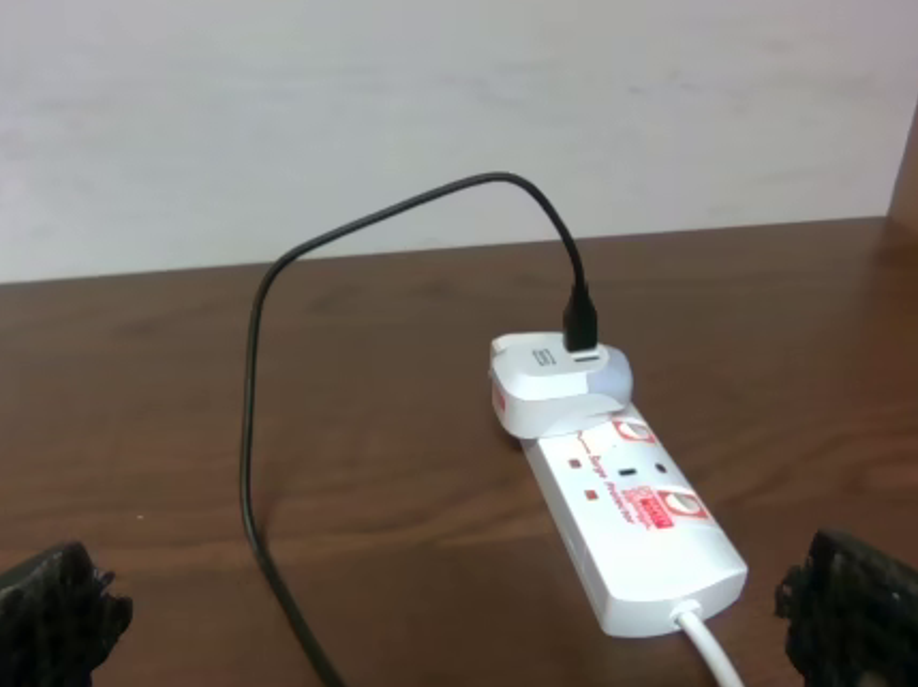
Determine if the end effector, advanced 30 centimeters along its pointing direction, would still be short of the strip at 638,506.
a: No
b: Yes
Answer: a
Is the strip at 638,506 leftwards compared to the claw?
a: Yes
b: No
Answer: b
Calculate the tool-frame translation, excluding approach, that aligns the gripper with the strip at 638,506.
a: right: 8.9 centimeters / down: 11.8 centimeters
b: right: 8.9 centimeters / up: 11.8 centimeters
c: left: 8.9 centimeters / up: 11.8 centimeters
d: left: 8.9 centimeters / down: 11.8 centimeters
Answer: a
